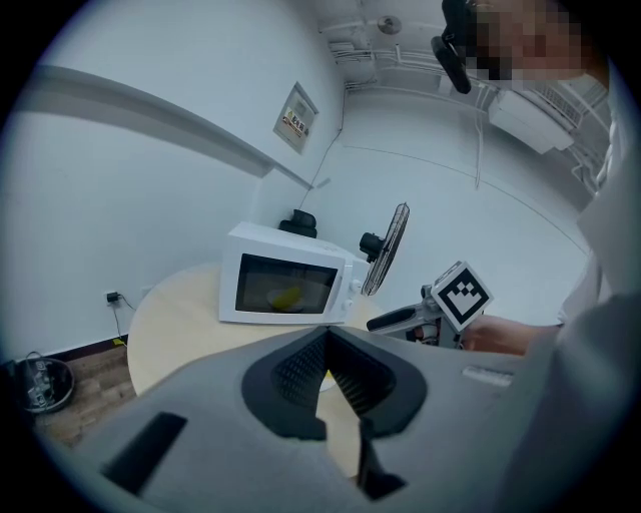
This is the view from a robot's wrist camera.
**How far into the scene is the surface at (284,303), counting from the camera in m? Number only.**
0.43

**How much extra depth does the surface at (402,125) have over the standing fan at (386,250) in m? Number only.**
0.21

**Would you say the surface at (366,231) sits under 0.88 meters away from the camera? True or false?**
false

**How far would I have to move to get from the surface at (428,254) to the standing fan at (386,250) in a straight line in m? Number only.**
0.65

